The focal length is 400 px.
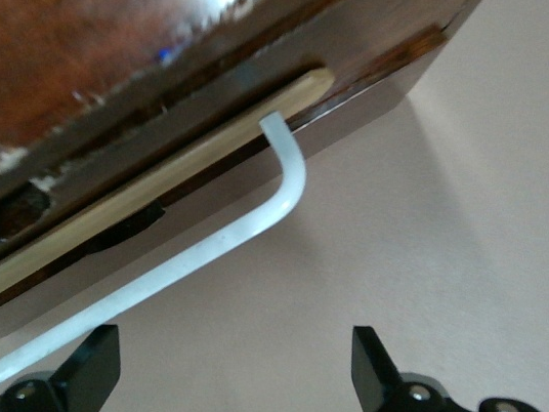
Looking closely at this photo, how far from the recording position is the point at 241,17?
0.235 ft

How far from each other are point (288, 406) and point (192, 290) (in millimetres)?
104

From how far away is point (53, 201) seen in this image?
0.103 metres

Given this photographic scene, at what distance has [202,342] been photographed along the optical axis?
284mm

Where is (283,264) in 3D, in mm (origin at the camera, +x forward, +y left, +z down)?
(280, -6, 41)

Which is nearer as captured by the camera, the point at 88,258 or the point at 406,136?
the point at 88,258

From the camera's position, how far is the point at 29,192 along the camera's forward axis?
0.090m

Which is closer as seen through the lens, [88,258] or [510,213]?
[88,258]

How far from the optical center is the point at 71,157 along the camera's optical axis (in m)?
0.085

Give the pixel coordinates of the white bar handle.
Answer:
[238,229]

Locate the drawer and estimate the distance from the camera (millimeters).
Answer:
[185,166], 129 millimeters

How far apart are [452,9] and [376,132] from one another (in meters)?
0.139

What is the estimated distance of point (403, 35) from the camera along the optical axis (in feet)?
0.452

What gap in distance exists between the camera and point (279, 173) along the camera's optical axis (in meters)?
0.268

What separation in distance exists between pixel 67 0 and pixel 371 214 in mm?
234

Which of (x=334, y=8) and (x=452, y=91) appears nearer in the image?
(x=334, y=8)

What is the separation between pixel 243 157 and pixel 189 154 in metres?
0.058

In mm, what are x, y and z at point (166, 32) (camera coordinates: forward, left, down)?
(71, 20, -32)

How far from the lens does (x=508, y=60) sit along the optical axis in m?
0.271
